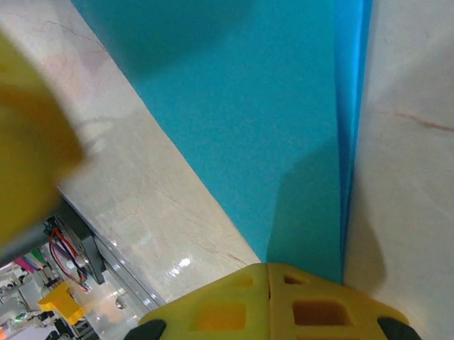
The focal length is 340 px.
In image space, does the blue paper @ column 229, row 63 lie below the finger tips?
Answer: no
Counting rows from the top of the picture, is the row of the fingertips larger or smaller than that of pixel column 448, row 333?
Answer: smaller
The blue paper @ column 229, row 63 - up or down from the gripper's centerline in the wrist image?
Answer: up
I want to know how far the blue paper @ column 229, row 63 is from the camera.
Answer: around 66 mm
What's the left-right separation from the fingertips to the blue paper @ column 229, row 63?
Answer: left 8 mm
